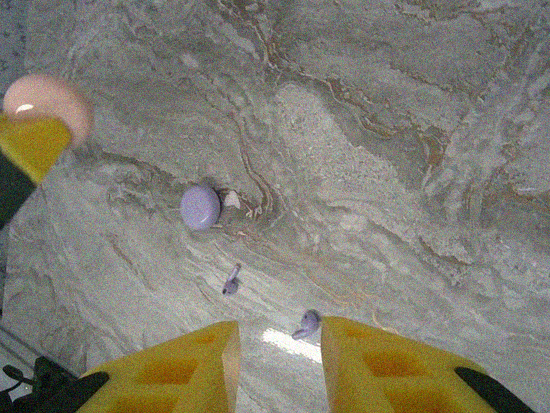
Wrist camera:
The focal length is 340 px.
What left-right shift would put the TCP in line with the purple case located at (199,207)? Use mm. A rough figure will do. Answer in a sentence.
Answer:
The side offset from the fingertips to the purple case located at (199,207) works out to 83 millimetres to the left.
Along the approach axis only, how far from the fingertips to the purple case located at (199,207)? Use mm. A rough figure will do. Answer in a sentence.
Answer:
The forward distance from the fingertips along the gripper's axis to the purple case located at (199,207) is 248 millimetres.
